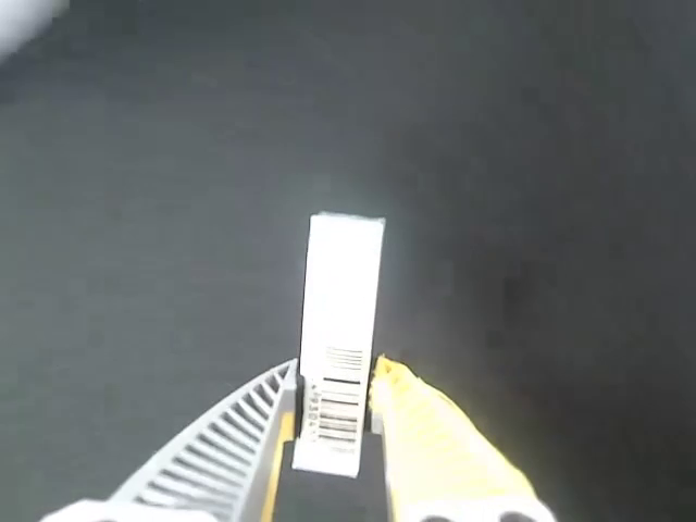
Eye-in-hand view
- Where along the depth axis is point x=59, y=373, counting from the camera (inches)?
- about 8.6 in
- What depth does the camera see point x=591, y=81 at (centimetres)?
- about 17.1 cm
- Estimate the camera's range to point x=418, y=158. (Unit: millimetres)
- about 184 mm
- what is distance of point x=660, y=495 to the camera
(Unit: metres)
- about 0.172 m
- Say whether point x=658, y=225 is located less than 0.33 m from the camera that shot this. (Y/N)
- Y
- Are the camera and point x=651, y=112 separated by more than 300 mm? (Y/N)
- N
